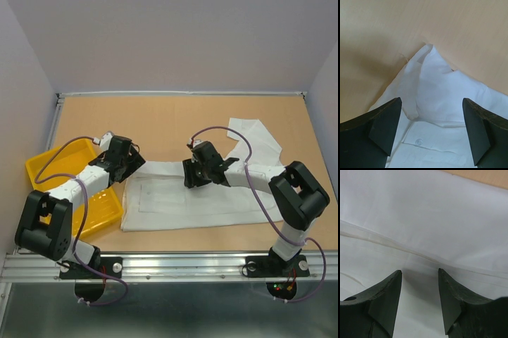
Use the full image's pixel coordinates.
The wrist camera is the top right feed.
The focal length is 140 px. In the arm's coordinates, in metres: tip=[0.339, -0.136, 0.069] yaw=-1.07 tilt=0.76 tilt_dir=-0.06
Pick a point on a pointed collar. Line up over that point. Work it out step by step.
Pointed collar: at (440, 87)
Going straight down, the gripper lands at: (414, 88)
Gap right in the picture ≈ 0.041 m
Gap up in the picture ≈ -0.006 m
Picture right, in the arm's axes = (cos(yaw), sin(yaw)) = (cos(-1.07), sin(-1.07)) = (0.480, -0.877)
Picture up, in the arm's axes = (-sin(yaw), cos(yaw)) = (0.877, 0.480)
Move = gap right × picture right + gap up × picture up = 0.041 × (0.480, -0.877) + (-0.006) × (0.877, 0.480) = (0.014, -0.039) m
Target = tip + move = (0.339, -0.136) + (0.014, -0.039) = (0.353, -0.175) m
Distance to move = √(0.014² + (-0.039)²) = 0.041 m
Lined up to begin with (within 0.02 m)? 0.041 ≥ 0.02, so no
